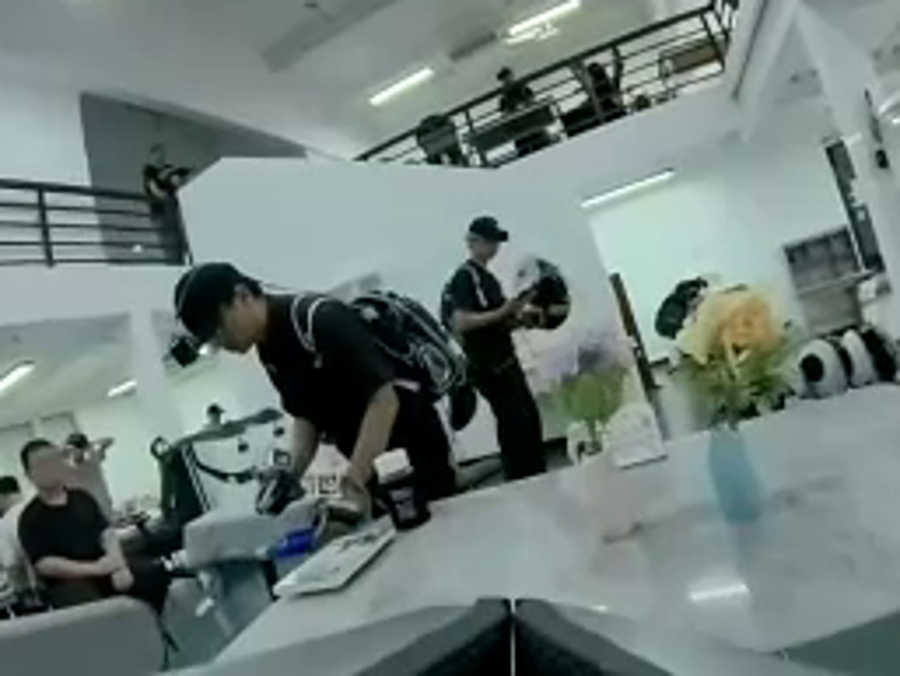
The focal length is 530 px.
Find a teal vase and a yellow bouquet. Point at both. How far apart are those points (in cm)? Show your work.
Teal vase: pixel (737, 492), depth ~ 64.0 cm
Yellow bouquet: pixel (730, 341), depth ~ 57.6 cm
Gap in the image plane ~ 19.7 cm
Depth gap = 64.0 - 57.6 = 6.4 cm
Total distance = sqrt(gap in the image plane**2 + depth gap**2) = sqrt(19.7**2 + 6.4**2) = 20.7 cm
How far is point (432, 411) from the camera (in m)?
1.576
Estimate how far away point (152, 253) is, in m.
4.845
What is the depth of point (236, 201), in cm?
453.7
